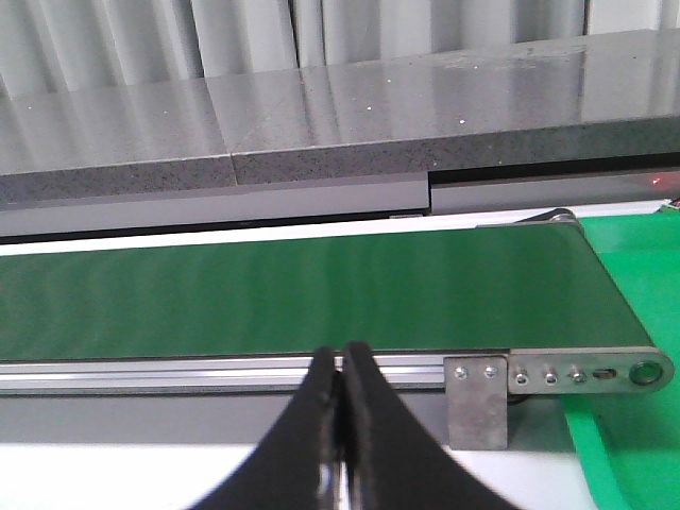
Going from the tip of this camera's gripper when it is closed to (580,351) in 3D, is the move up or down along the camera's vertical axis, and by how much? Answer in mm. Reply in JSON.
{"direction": "down", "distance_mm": 25}

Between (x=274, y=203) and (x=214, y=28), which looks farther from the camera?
(x=214, y=28)

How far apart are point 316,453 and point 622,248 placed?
48.6 centimetres

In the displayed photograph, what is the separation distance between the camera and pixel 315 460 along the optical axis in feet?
0.235

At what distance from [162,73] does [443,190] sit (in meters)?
0.861

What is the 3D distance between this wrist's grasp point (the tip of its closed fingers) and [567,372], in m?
0.205

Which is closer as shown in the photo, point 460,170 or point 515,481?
point 515,481

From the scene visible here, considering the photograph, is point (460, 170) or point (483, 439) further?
point (460, 170)

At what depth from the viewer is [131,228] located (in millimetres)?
681

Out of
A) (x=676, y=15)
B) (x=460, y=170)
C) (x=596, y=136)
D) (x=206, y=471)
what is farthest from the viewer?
(x=676, y=15)

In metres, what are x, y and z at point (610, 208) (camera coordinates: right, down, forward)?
(0.297, -0.037, 0.571)

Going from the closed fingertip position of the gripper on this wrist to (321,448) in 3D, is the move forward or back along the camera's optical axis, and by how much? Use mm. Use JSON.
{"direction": "back", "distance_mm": 42}

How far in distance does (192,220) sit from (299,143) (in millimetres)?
173

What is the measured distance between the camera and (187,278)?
1.319ft

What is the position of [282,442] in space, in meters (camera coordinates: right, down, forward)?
(-0.008, 0.029, 0.077)

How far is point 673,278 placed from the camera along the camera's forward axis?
17.35 inches

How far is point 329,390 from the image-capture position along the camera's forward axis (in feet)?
0.299

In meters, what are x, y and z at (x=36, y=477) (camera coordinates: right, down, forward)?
(-0.192, 0.151, 0.338)

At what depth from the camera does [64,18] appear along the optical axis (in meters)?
1.147

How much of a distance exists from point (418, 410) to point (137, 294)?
0.218m

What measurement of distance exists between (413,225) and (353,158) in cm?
10.2

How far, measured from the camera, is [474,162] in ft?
1.863

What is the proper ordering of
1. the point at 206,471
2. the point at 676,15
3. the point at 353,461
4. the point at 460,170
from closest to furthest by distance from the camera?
the point at 353,461 → the point at 206,471 → the point at 460,170 → the point at 676,15

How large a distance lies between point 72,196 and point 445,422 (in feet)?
1.732

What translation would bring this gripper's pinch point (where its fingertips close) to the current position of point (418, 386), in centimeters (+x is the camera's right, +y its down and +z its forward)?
(4.4, 5.1, 18.6)

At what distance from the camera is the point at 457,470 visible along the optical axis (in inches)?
2.70

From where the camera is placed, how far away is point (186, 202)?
2.130 feet
